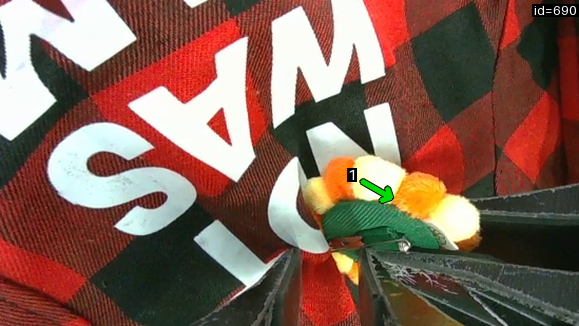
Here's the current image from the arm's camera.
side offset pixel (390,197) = Right: 2 centimeters
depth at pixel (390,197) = 13 centimeters
